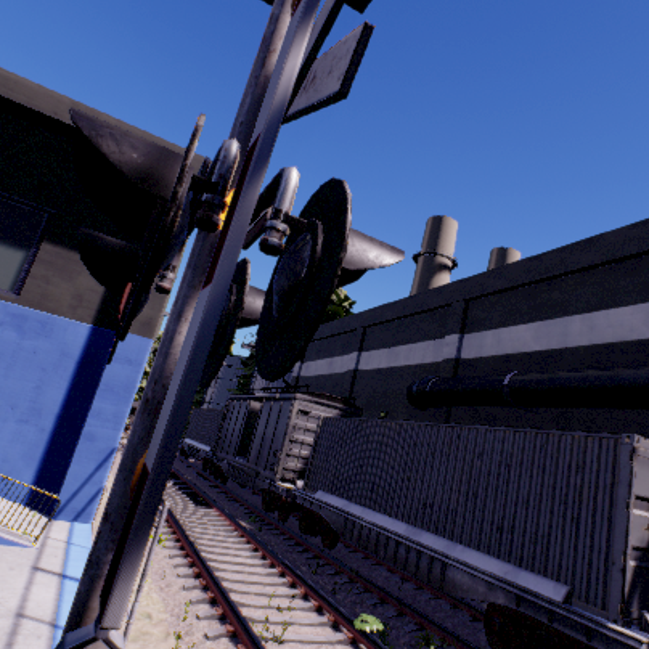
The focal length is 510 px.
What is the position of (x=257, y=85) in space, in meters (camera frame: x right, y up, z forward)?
(-0.31, 1.15, 2.50)

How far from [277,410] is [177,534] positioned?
8536 millimetres

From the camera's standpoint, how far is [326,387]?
31403mm

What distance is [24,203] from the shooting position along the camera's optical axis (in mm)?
15064

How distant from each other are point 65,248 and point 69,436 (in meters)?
5.20

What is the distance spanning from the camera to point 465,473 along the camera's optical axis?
10.8 metres

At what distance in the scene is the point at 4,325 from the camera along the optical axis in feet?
47.5

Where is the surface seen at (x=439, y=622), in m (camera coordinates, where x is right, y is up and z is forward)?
(2.51, -6.39, 10.99)

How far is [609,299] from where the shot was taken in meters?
14.2

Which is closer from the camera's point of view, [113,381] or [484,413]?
[113,381]

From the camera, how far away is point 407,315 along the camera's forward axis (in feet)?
80.9

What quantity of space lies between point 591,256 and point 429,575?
10.4 m

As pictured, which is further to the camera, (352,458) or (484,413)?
(484,413)

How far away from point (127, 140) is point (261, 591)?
1093 cm

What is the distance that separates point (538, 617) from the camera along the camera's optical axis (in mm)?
8039

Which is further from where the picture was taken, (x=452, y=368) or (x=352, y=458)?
(x=452, y=368)

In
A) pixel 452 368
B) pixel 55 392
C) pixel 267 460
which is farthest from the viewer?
pixel 267 460

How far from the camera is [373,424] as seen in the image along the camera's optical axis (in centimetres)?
1507

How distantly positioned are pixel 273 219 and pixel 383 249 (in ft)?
1.33

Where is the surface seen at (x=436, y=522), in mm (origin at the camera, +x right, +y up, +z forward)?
(2486, -4332, 11149)

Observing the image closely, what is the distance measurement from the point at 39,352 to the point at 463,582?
12.1m

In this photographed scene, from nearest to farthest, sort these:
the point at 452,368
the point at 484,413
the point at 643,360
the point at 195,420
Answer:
the point at 643,360 < the point at 484,413 < the point at 452,368 < the point at 195,420

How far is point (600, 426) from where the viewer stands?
1334cm
